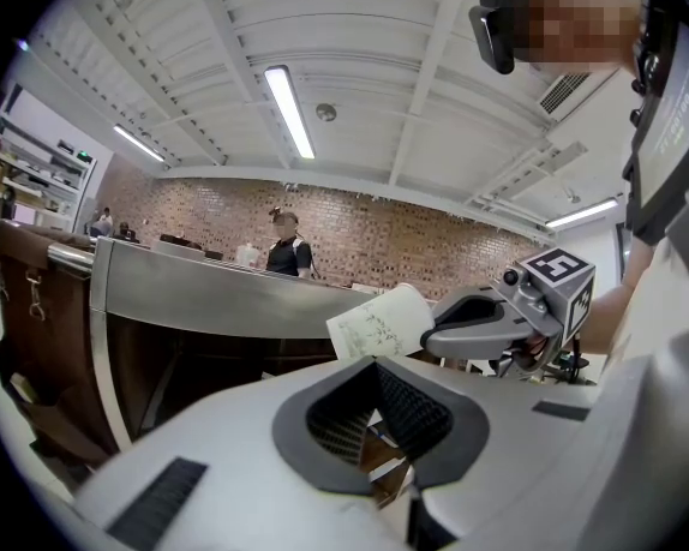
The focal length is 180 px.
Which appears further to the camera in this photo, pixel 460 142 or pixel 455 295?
pixel 460 142

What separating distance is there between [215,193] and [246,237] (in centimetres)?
105.2

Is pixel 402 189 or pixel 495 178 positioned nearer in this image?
pixel 495 178

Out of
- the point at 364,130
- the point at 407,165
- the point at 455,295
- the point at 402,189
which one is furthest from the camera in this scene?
the point at 402,189

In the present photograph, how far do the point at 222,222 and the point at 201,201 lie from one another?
2.287 feet

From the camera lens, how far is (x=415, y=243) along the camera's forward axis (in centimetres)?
243.8

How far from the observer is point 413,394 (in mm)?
70

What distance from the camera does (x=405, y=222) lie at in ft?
8.055

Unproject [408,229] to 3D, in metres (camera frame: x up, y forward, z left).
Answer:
(0.659, 2.449, -0.918)

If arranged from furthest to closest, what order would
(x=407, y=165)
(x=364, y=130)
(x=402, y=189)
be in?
(x=402, y=189) → (x=407, y=165) → (x=364, y=130)

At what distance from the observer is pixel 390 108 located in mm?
1259

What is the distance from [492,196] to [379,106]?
1982mm

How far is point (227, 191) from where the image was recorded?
8.303 feet

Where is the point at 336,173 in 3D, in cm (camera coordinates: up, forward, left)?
(152.1, 248.5, 13.9)

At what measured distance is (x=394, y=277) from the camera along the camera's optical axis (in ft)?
7.991

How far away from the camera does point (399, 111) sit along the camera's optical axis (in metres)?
1.259

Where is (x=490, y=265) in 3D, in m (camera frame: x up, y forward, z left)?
(0.140, 2.357, -2.310)

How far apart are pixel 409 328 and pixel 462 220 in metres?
3.033

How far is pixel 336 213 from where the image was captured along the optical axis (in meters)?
2.488

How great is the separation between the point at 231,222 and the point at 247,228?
12.88 inches

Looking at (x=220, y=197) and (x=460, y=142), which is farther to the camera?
(x=220, y=197)

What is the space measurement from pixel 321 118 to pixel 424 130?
1.048m

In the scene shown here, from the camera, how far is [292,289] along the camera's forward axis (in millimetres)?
207
